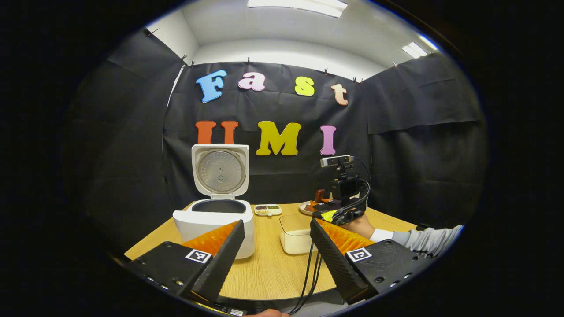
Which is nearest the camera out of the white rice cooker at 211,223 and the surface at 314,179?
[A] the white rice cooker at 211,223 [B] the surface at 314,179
[A] the white rice cooker at 211,223
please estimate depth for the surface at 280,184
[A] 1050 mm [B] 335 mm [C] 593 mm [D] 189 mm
[A] 1050 mm
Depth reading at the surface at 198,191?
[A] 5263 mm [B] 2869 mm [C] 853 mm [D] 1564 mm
[C] 853 mm
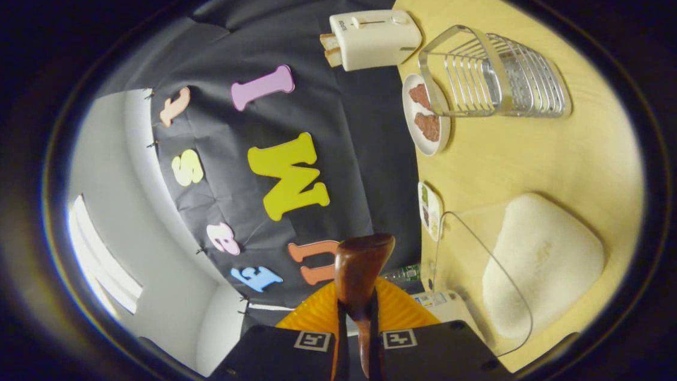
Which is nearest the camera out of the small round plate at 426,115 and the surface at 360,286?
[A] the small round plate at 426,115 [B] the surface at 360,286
[B] the surface at 360,286
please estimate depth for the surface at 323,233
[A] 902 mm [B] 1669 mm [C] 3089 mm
[A] 902 mm
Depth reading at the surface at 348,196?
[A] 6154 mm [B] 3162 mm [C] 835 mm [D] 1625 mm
[C] 835 mm
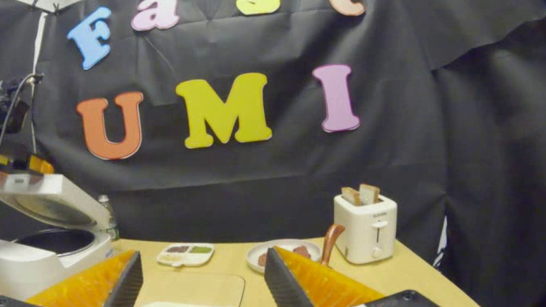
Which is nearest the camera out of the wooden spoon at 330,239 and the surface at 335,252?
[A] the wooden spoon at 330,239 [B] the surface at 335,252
[A] the wooden spoon at 330,239
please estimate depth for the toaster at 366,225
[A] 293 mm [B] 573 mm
[B] 573 mm
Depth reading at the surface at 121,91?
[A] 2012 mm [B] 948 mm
[B] 948 mm
